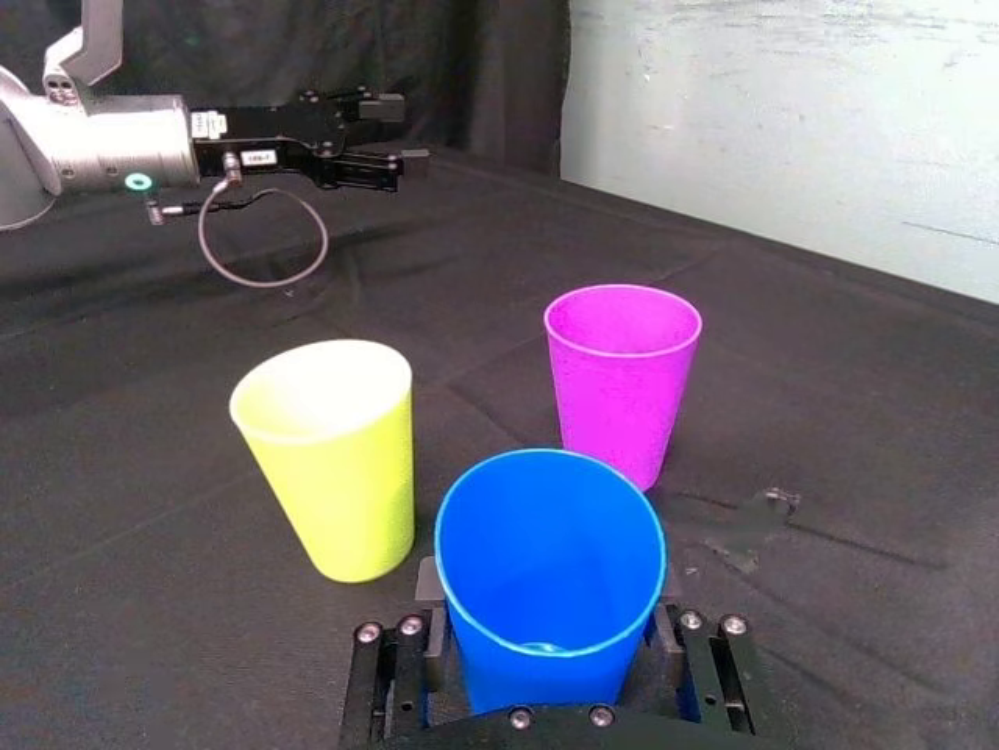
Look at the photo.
(1) I'm curious how wide the yellow-green cup located at (320, 413) is.
1) 11cm
2) 5cm
Solution: 2) 5cm
(2) Guess how far the blue cup located at (550, 542) is from the lens.
1) 32cm
2) 18cm
3) 11cm
Solution: 2) 18cm
(3) How long is the yellow-green cup located at (320, 413) physically?
1) 21cm
2) 14cm
3) 9cm
Solution: 3) 9cm
(4) Estimate the true distance between the purple cup located at (622, 339) and the yellow-green cup located at (320, 413).
1) 22cm
2) 14cm
Solution: 2) 14cm
